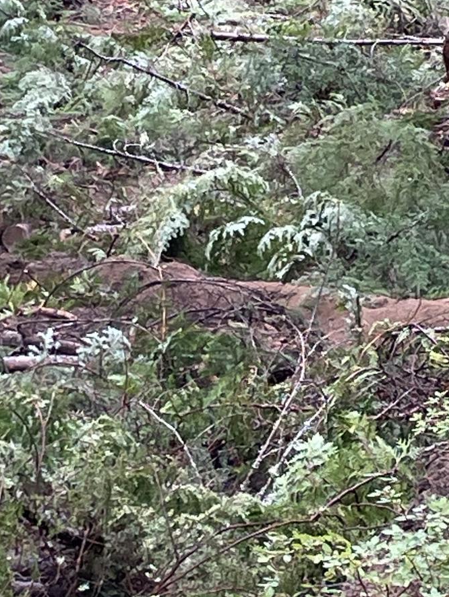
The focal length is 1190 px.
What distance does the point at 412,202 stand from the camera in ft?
27.5

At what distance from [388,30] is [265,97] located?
231cm

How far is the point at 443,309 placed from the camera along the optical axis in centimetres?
710

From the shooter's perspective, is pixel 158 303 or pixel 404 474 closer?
pixel 404 474

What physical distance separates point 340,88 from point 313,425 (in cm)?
605

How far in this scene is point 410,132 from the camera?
30.2 feet

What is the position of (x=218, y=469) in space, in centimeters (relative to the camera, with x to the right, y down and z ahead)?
(-3, 83, 581)

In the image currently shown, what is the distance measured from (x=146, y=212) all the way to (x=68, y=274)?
3.00 feet

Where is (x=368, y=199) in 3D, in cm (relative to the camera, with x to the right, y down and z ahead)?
(104, -71, 860)

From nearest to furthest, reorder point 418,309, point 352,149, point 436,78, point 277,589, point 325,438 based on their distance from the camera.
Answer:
point 277,589 < point 325,438 < point 418,309 < point 352,149 < point 436,78

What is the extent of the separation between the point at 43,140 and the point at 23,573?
597 cm

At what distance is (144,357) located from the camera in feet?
21.6

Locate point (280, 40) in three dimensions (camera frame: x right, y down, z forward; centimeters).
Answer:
(54, -249, 1153)

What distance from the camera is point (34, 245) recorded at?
8846 mm

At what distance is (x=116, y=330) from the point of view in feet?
21.4

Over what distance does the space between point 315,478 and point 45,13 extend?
10202 millimetres

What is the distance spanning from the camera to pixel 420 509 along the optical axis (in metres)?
4.87

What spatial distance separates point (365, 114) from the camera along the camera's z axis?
9.77 m

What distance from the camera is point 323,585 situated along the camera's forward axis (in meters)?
4.61

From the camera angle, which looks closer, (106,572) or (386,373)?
(106,572)

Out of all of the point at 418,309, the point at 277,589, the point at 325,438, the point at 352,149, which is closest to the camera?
the point at 277,589

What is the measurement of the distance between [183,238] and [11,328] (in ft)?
5.72

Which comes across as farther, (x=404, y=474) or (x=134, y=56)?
(x=134, y=56)
